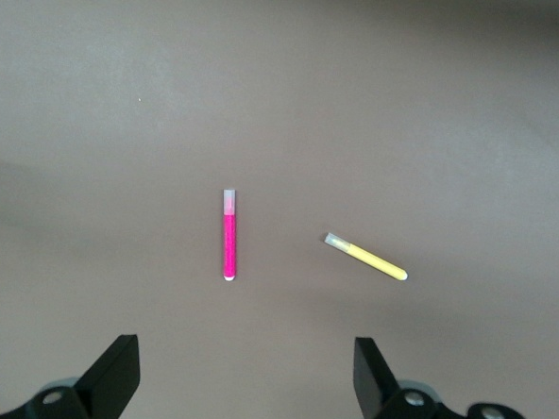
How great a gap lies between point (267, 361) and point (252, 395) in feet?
0.208

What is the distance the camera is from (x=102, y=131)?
0.506 m

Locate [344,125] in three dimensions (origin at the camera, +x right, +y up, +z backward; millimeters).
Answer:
(89, 116, -507)

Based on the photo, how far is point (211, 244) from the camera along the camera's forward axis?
53.1 cm

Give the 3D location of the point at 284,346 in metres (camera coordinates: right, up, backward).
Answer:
(0.008, -0.210, -0.556)

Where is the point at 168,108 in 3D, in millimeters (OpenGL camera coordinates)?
(-153, 140, -502)

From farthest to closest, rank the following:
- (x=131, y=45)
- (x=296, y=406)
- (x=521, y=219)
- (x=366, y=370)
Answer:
(x=296, y=406)
(x=521, y=219)
(x=131, y=45)
(x=366, y=370)

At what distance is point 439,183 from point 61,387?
51.4cm

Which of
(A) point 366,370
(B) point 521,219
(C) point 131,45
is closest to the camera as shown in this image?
(A) point 366,370

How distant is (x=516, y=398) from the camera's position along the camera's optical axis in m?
0.574

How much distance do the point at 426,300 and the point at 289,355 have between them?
223 millimetres

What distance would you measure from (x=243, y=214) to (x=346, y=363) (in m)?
0.280

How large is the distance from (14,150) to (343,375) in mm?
586

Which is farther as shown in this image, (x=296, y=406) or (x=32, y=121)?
(x=296, y=406)

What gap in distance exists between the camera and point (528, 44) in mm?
495

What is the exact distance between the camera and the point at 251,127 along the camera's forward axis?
1.662 ft

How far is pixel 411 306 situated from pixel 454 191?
7.13 inches

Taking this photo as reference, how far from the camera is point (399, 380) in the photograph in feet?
1.858

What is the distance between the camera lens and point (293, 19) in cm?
48.7

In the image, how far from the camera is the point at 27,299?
54.1 cm

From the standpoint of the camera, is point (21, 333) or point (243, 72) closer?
point (243, 72)

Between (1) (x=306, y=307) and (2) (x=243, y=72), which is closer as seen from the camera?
(2) (x=243, y=72)

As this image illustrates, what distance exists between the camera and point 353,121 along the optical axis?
0.507m
